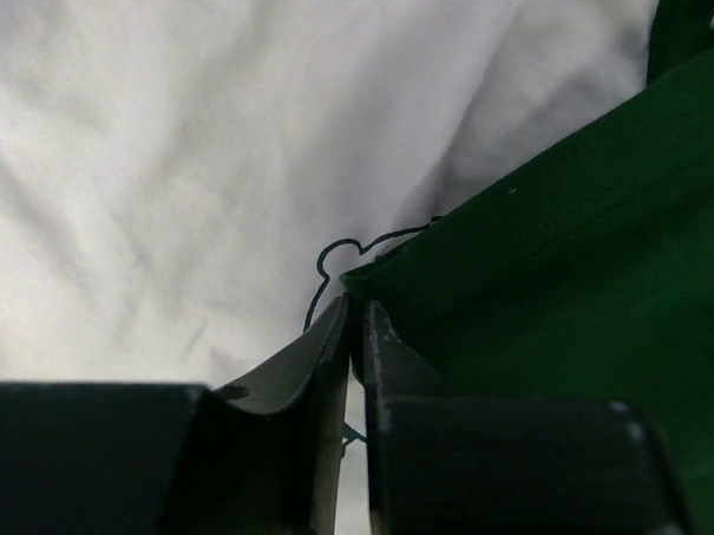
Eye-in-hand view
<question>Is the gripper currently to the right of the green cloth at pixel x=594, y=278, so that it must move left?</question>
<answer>no</answer>
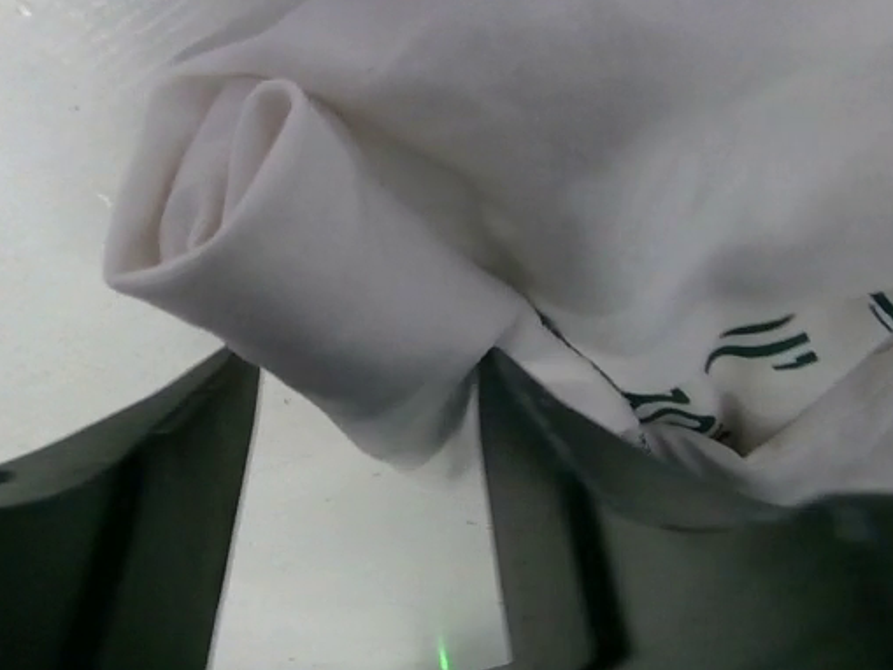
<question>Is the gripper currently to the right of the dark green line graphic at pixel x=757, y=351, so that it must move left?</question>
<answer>no</answer>
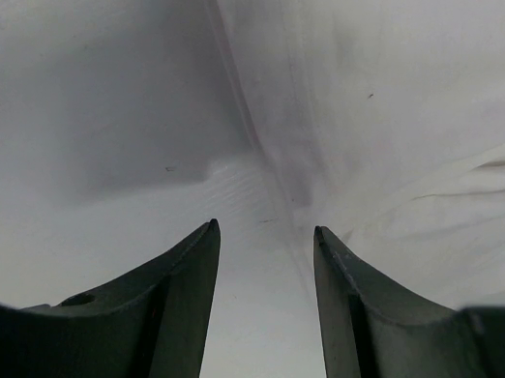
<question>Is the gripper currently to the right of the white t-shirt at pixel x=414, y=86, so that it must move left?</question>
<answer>no</answer>
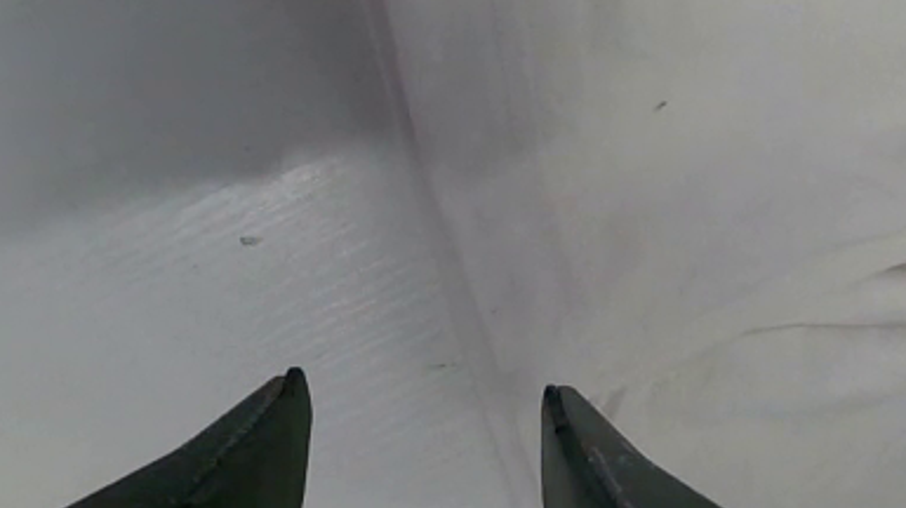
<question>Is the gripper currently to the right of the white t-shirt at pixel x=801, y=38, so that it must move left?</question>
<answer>no</answer>
